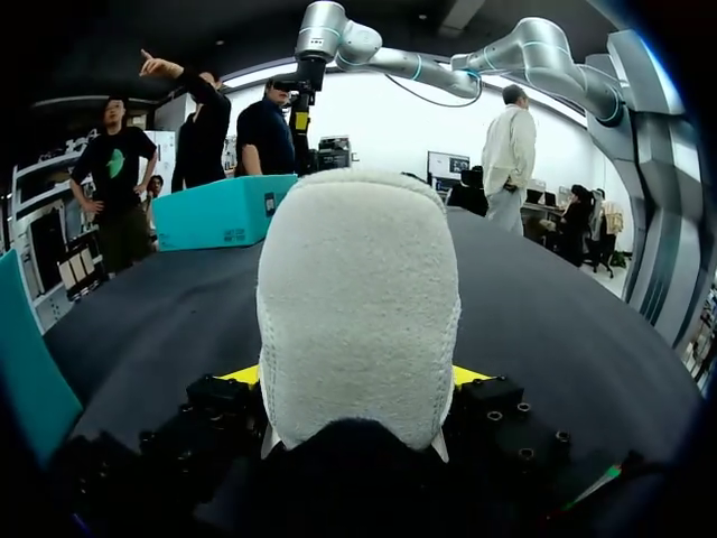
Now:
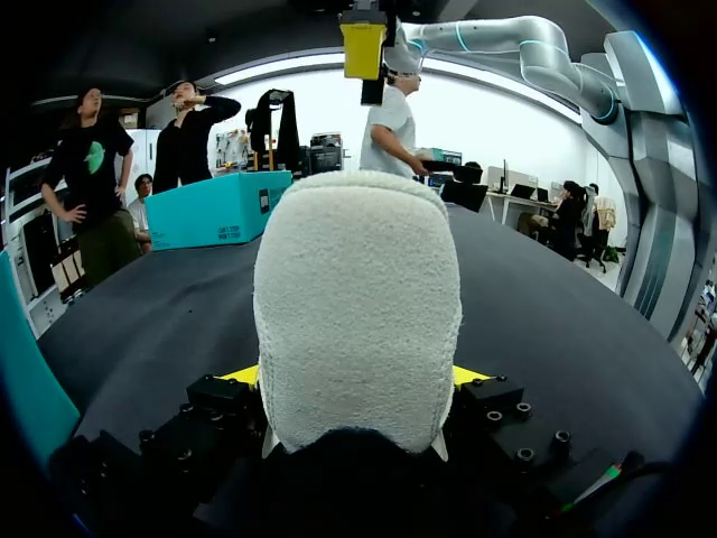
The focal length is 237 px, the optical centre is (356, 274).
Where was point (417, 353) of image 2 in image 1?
moved
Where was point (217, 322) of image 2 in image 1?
[219, 323]
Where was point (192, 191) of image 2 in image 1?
[197, 193]
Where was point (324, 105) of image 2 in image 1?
[334, 109]
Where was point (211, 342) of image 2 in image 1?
[212, 342]
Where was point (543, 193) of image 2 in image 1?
[551, 197]
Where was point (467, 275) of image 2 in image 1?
[470, 279]
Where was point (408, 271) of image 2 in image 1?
moved
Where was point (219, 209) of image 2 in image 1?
[224, 211]
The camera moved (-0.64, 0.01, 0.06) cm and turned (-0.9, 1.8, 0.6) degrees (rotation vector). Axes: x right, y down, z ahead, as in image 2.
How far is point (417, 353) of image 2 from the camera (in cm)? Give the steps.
Same point in image 1: it moved, so can't triangulate
Estimated depth ~ 5.2 cm
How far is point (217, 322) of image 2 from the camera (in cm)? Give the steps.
Same point in image 1: (219, 323)
Lens distortion: too large to triangulate
Estimated depth ~ 19.5 cm
